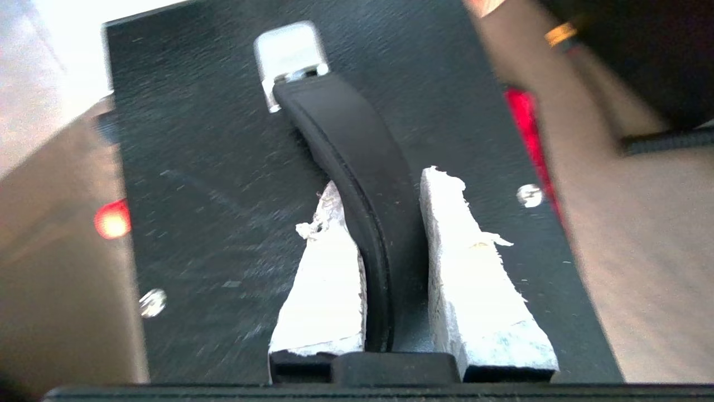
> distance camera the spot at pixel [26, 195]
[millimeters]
503 mm
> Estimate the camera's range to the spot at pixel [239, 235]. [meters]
0.121 m
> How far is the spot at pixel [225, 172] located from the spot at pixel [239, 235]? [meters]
0.023 m
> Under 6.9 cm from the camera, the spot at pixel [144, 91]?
no
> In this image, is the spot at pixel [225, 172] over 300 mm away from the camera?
no
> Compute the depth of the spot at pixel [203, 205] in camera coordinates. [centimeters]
12.3 cm
